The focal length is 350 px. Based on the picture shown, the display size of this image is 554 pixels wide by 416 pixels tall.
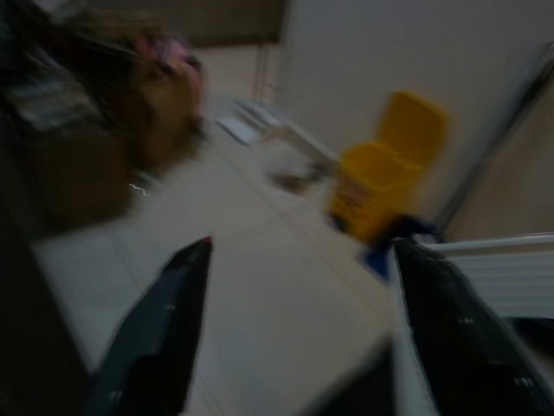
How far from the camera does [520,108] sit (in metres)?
0.889

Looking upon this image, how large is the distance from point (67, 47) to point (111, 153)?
1.171 ft

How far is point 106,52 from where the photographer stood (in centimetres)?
100.3

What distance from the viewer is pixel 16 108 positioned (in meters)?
0.878

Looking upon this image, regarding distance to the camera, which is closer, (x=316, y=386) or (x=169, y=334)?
(x=169, y=334)

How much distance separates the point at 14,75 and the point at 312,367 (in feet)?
3.691

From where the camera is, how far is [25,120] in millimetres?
886

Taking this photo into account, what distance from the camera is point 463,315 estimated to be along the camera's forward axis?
7.7 centimetres

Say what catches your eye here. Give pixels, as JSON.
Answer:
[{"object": "yellow bin", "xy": [382, 174]}]

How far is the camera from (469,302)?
0.078 metres

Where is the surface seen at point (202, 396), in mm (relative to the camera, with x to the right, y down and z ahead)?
(-182, 457, 840)

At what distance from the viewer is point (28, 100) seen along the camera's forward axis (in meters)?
0.904

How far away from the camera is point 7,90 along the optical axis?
34.95 inches

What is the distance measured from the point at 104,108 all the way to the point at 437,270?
109.2 centimetres

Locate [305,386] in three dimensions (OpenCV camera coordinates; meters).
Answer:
(0.074, 0.457, 0.886)

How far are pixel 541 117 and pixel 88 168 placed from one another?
4.033 ft

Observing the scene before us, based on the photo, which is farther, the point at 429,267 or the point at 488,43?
the point at 488,43

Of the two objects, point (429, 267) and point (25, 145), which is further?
point (25, 145)
